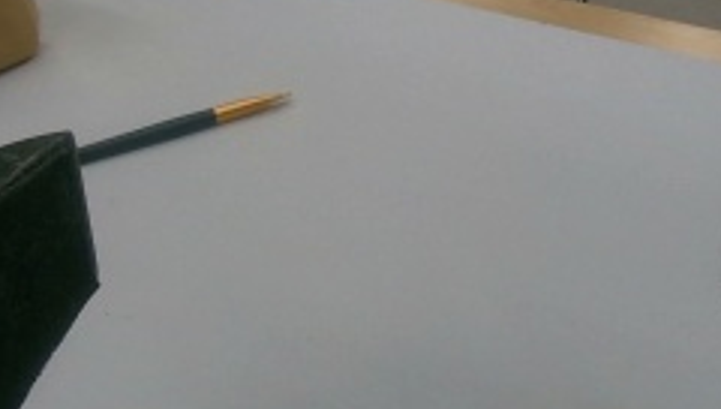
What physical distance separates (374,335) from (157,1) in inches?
11.71

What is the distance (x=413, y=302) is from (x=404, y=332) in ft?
0.044

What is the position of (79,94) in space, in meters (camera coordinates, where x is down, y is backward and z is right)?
(-0.055, -0.326, -0.141)

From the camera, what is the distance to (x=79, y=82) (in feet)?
1.096

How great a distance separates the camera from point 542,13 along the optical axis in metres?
0.471

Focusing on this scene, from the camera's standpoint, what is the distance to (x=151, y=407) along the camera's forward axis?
0.195 m

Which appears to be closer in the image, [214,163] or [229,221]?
[229,221]

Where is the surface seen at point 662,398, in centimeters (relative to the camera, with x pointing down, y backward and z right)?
(5.9, -20.1, 9.2)

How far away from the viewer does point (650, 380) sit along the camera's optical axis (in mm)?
206

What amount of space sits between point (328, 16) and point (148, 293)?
24.0cm

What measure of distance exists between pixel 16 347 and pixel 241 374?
0.446 ft

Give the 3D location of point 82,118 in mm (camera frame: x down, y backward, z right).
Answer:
(-41, -308, -132)

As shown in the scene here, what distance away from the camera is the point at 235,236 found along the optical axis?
251 millimetres

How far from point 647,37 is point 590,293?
0.279 meters

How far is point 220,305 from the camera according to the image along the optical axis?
22.5 centimetres

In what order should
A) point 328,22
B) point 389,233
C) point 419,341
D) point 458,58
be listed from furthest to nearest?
point 328,22
point 458,58
point 389,233
point 419,341

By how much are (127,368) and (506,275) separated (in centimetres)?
13.2

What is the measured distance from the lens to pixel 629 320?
0.734 ft

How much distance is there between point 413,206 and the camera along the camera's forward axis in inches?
10.53

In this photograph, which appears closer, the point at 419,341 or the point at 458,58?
the point at 419,341

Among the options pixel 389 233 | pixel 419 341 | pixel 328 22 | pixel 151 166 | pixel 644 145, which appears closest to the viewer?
pixel 419 341

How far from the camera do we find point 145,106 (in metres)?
0.320

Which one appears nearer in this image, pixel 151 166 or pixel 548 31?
pixel 151 166
